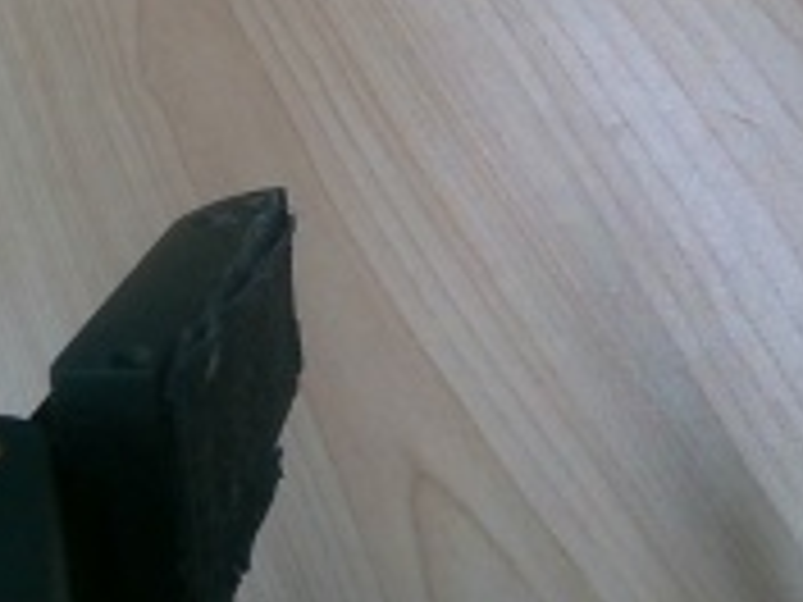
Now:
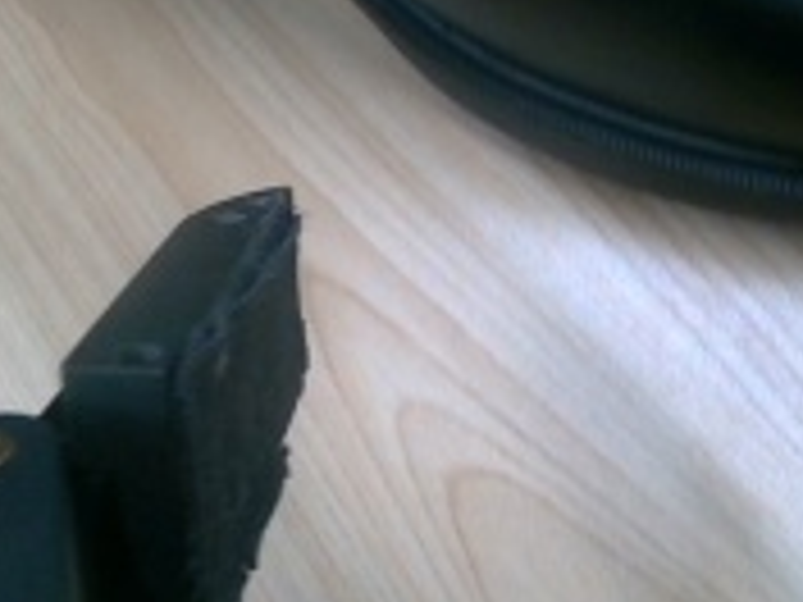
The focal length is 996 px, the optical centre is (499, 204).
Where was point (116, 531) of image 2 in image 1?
on the gripper
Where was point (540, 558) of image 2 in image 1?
out of view
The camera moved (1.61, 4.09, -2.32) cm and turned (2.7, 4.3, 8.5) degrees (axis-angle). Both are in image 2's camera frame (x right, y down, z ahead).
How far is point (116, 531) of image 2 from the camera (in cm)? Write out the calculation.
Same point in image 1: it moves with the camera, so can't triangulate
Estimated depth ≈ 7.0 cm
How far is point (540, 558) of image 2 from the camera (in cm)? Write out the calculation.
Same point in image 1: out of view, so can't triangulate
Estimated depth ≈ 15.7 cm
